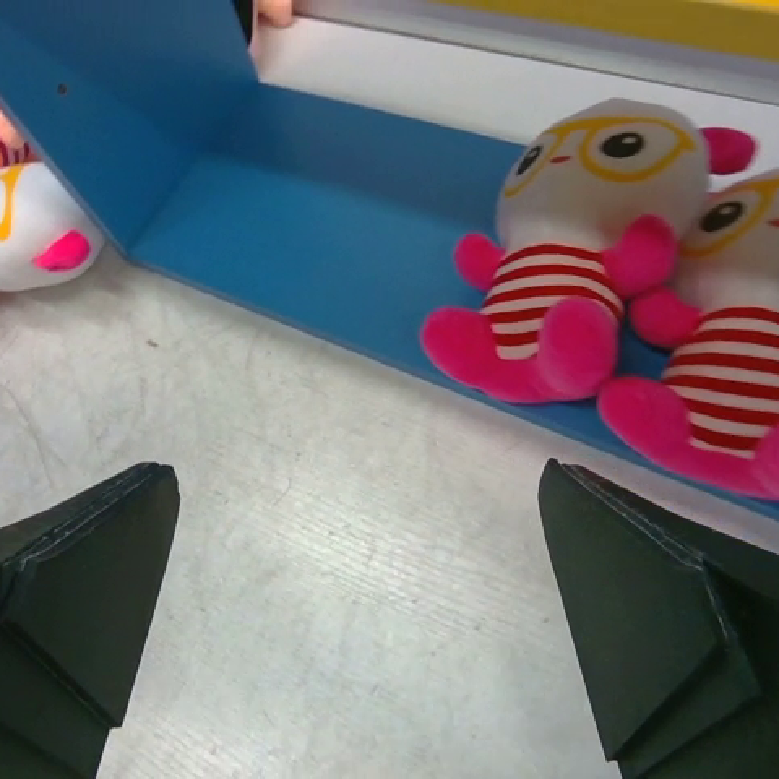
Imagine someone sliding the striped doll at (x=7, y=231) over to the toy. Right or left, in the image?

right

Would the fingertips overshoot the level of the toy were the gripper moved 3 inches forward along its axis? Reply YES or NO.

NO

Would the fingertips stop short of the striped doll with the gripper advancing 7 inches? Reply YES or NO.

YES

